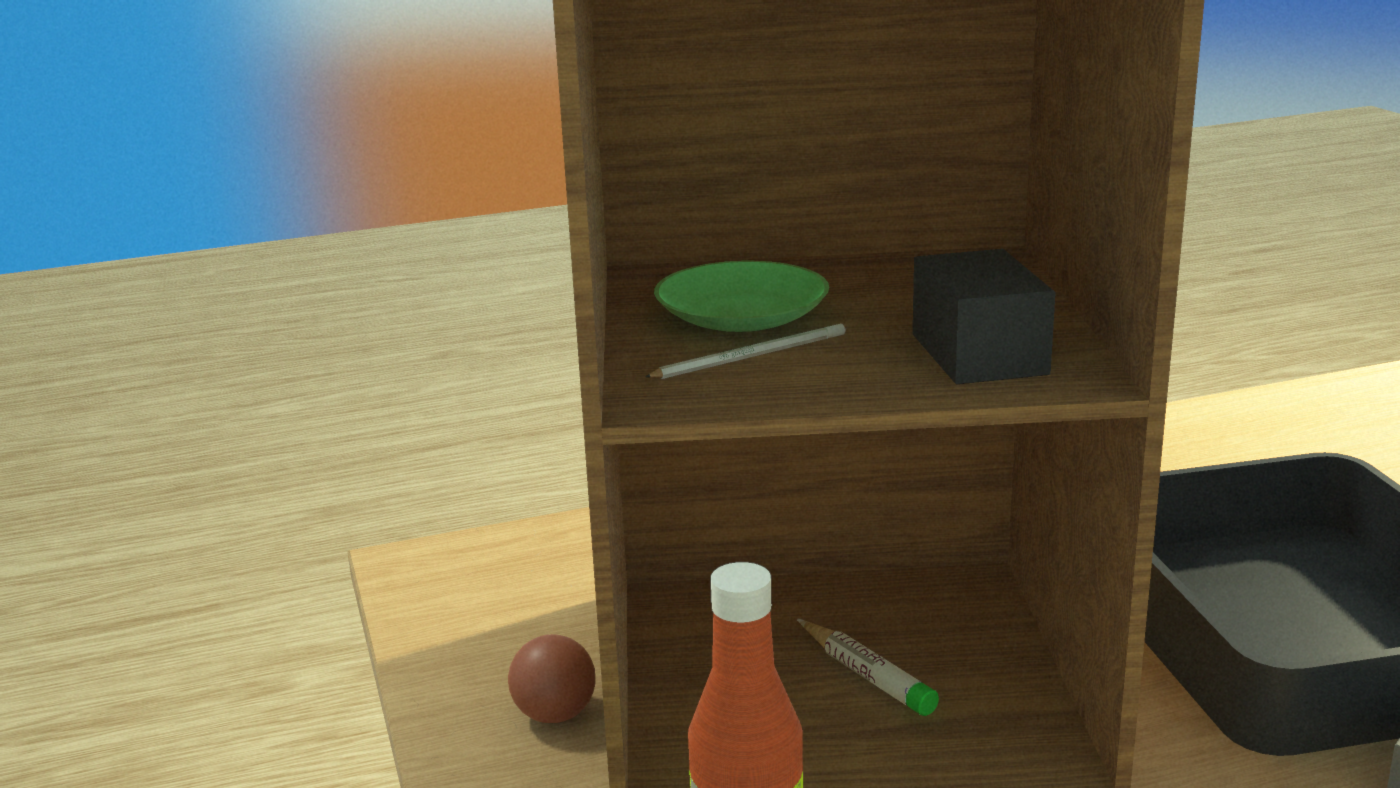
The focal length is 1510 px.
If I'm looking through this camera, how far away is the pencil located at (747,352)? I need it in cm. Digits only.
91.0
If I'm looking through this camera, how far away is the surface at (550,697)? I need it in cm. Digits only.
100.7
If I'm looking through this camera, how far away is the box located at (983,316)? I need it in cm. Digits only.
85.1
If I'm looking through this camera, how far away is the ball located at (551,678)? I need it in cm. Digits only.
100.7
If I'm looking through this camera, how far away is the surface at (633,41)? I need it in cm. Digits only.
102.6
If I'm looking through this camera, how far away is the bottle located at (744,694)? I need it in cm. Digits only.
76.3
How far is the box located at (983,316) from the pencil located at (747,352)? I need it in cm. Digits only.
14.5
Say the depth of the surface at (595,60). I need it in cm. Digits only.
103.0
